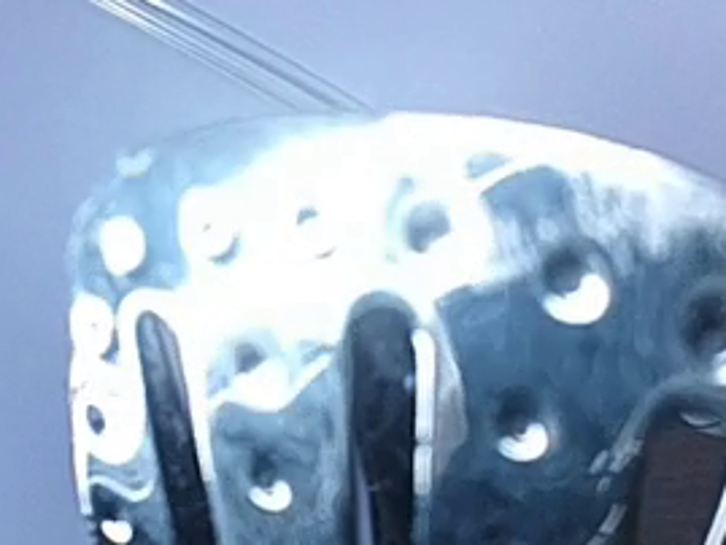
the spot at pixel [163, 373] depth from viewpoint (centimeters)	6.9
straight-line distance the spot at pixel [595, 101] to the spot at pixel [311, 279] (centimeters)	62.3
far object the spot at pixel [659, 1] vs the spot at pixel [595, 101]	spot at pixel [595, 101]
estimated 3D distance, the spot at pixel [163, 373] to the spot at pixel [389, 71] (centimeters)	68.5
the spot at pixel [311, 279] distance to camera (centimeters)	6.5
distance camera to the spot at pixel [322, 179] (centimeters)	6.4
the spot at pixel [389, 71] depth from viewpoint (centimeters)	73.2
